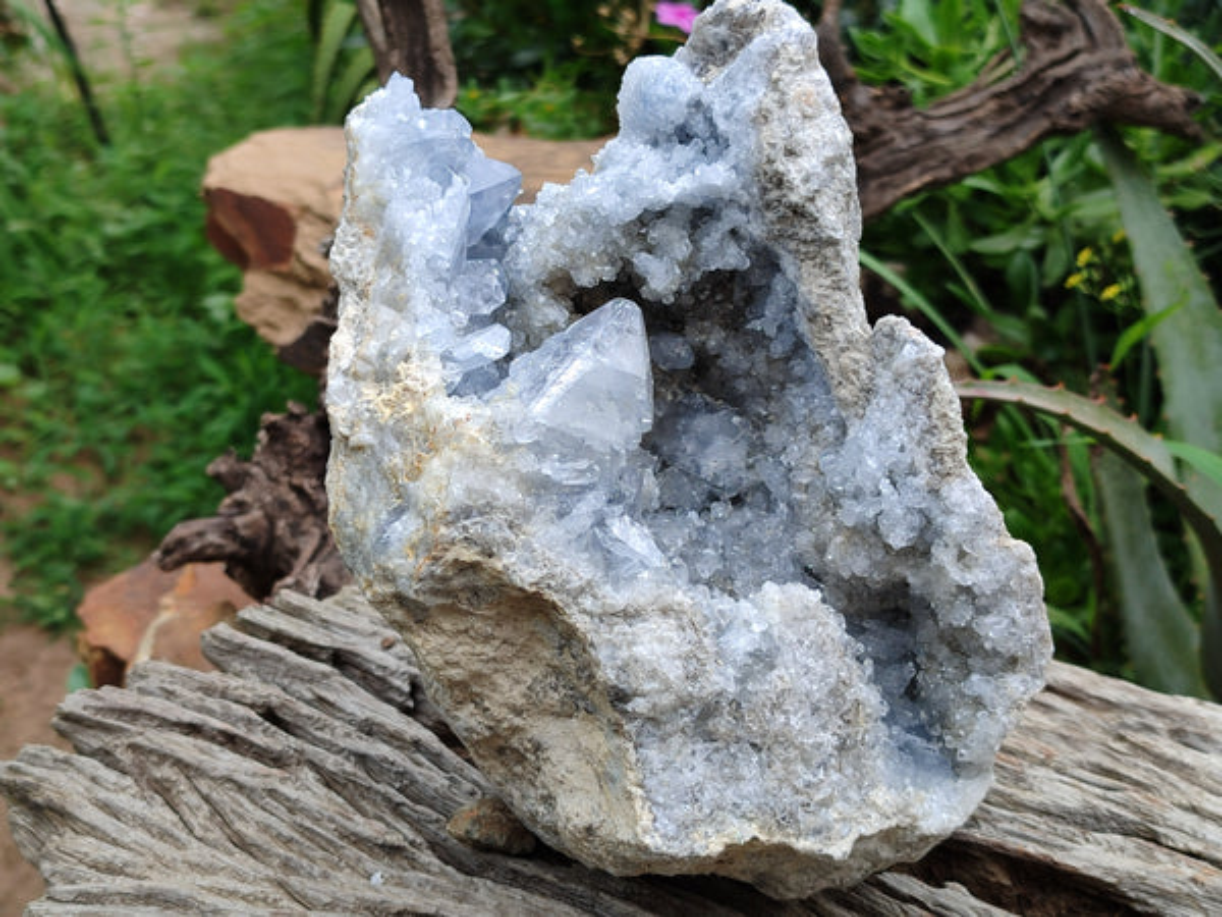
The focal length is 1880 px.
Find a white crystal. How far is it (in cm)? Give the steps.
Location: (589, 380)
Opposite edges: (518, 433), (646, 341)
Size in the image = √((646 − 518)² + (433 − 341)²) = 158 px
Physical size ≈ 4.5 cm
Distance from the camera = focal length × physical size / size in the image = 1880 × 4.5 / 158 = 53.5 cm
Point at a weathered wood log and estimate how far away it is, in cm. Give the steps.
Location: (269, 514)
Opposite edges: (237, 581), (316, 412)
Size in the image = √((316 − 237)² + (581 − 412)²) = 187 px
Physical size ≈ 8.2 cm
Distance from the camera = focal length × physical size / size in the image = 1880 × 8.2 / 187 = 82.4 cm
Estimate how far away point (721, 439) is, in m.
0.587
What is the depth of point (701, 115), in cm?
56.4
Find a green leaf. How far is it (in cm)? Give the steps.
Location: (1147, 587)
Opposite edges: (1106, 453), (1180, 693)
Size in the image = √((1180 − 1106)² + (693 − 453)²) = 251 px
Physical size ≈ 10.4 cm
Distance from the camera = focal length × physical size / size in the image = 1880 × 10.4 / 251 = 77.9 cm
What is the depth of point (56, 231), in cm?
119.3
